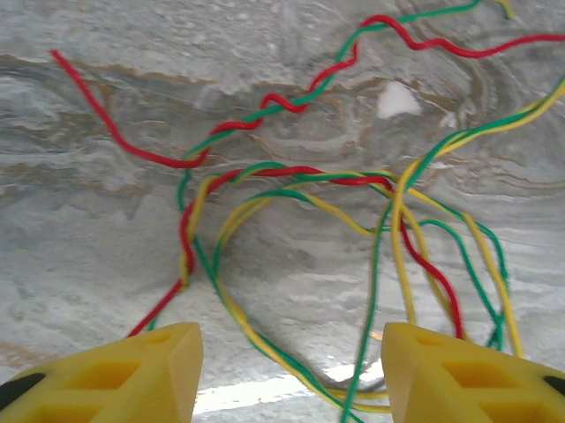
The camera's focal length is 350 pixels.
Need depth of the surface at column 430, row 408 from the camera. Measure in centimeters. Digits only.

6.4

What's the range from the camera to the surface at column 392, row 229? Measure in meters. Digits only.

0.159

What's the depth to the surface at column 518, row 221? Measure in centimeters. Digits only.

17.0

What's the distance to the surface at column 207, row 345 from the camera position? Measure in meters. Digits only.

0.156

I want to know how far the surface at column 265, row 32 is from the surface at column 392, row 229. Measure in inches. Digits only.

4.3

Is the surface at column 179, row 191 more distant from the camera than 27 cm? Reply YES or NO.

NO

